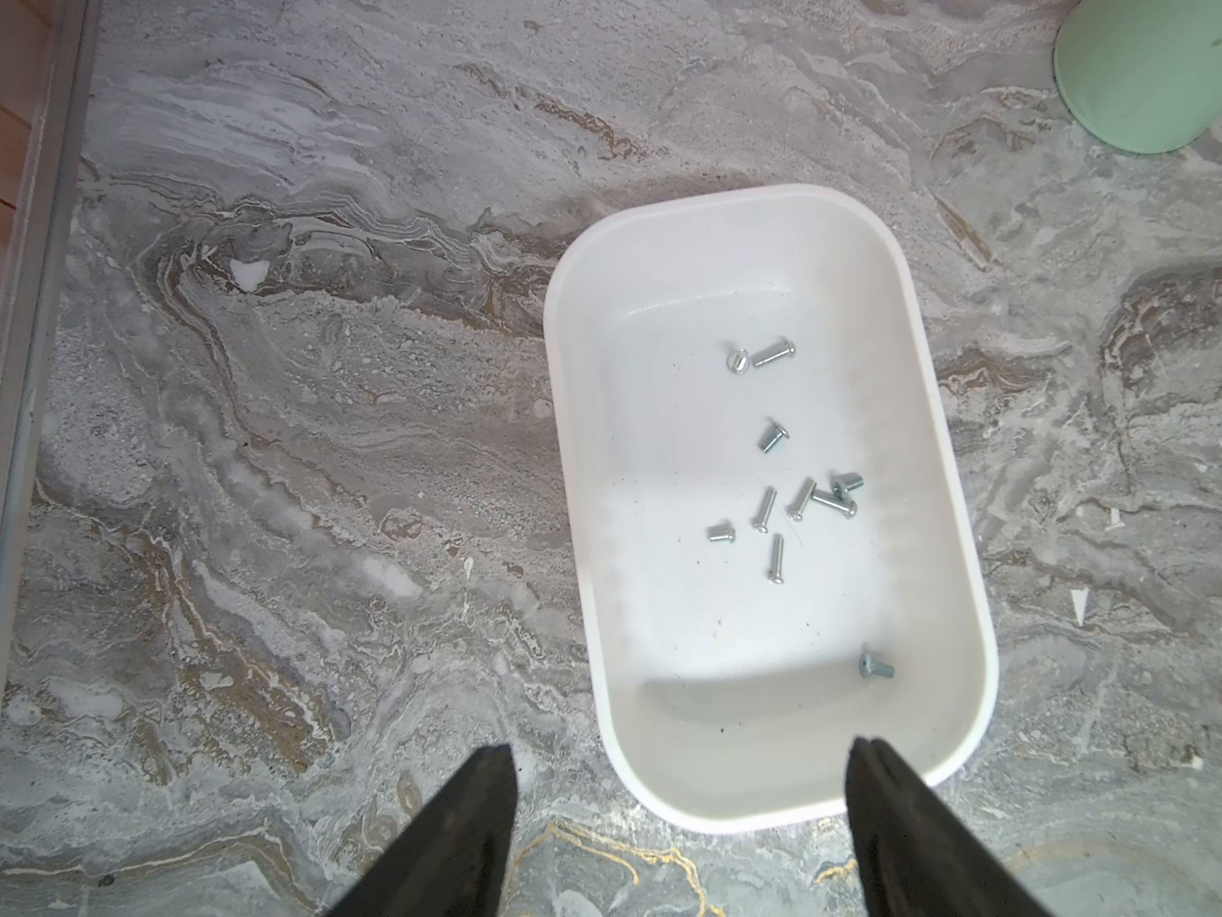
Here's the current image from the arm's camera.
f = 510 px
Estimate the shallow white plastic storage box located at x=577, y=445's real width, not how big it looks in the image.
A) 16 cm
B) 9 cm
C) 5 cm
A

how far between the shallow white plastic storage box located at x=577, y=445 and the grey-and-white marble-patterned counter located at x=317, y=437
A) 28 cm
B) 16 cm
B

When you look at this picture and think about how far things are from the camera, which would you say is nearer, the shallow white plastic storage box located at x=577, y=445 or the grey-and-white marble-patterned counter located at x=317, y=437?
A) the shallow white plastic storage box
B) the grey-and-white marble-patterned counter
A

